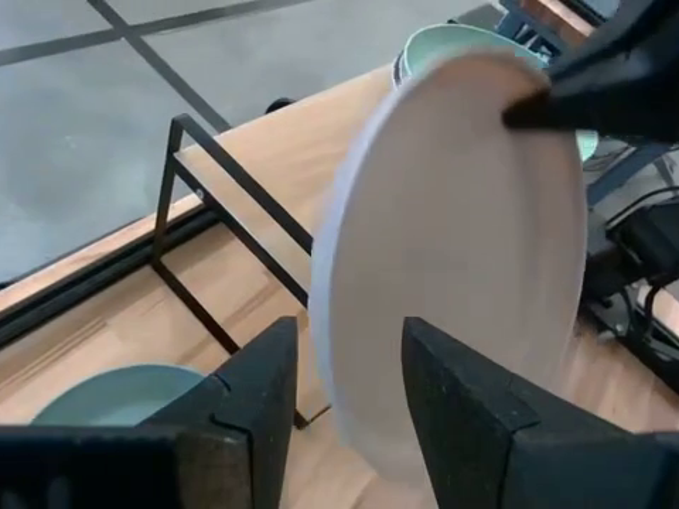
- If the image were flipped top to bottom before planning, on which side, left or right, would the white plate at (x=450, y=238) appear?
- right
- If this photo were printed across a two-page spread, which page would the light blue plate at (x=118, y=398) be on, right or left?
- left
